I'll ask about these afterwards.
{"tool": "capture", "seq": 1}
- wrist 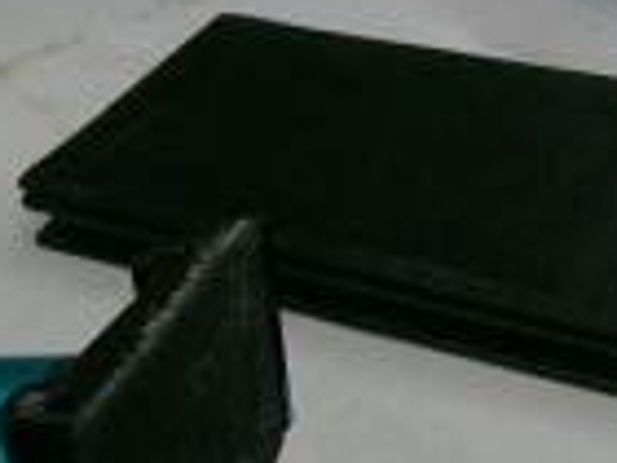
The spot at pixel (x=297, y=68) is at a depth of 0.271 m.
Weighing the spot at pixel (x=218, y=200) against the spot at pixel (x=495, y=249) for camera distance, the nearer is the spot at pixel (x=495, y=249).
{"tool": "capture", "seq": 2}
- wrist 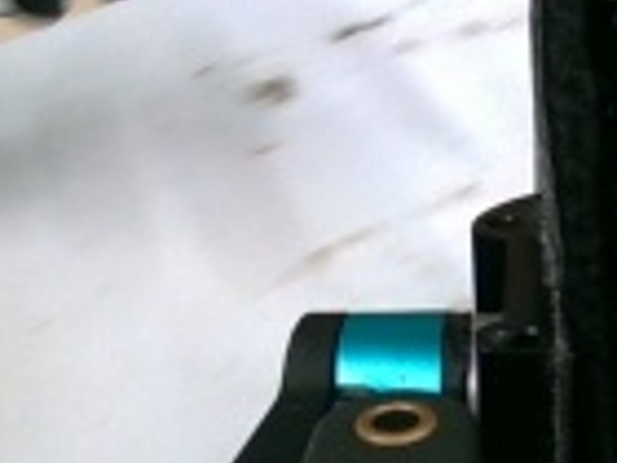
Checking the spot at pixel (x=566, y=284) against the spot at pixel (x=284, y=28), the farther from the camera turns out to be the spot at pixel (x=284, y=28).
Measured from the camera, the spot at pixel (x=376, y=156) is 0.448 m away.
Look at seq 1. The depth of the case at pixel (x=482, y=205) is 0.211 m.
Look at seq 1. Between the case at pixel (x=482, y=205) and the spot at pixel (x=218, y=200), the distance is 0.061 m.
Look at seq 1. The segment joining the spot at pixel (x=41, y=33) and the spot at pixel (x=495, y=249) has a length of 0.215 m.
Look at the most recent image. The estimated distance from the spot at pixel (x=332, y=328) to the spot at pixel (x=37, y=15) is 0.375 m.
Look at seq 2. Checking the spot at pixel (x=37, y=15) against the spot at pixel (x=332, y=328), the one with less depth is the spot at pixel (x=332, y=328).
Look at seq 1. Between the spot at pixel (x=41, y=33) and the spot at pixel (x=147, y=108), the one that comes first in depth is the spot at pixel (x=147, y=108).
